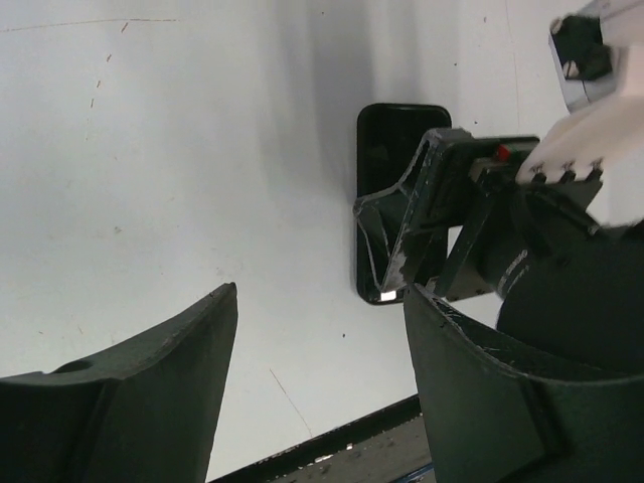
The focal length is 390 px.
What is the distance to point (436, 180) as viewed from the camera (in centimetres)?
17.4

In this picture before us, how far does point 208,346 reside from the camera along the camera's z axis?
112mm

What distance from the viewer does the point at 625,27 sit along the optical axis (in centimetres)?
13.6

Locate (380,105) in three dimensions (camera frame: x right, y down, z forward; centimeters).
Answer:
(4.3, -9.8, 28.3)

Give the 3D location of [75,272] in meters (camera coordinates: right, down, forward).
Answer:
(-0.144, 0.019, 0.230)

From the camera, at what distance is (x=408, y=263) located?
0.216m

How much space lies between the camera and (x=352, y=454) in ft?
1.086

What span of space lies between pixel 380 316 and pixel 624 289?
235 millimetres

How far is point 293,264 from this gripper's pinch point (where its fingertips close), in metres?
0.134

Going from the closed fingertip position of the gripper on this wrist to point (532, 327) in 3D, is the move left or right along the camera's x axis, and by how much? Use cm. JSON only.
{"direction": "right", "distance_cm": 6.0}

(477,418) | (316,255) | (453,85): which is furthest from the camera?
(453,85)

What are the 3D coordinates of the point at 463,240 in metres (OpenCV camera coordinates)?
(0.070, 0.000, 0.193)

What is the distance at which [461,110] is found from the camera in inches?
12.52

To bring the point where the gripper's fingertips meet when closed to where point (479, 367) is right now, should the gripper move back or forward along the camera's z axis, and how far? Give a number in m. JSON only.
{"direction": "back", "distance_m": 0.071}

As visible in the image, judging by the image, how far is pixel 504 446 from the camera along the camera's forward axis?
68mm

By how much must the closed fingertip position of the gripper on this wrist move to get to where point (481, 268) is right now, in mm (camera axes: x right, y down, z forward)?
(83, -4, 49)

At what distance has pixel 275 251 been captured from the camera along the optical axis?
0.905ft

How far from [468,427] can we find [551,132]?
5.25 inches

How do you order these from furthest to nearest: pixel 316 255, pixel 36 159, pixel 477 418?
pixel 316 255
pixel 36 159
pixel 477 418

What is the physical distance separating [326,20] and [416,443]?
14.08 inches

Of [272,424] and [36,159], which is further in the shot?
[272,424]

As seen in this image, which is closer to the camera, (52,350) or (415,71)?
(52,350)

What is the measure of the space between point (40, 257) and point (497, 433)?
0.245m

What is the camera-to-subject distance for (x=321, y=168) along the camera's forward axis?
10.97 inches

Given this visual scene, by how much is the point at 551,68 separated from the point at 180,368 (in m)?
0.400
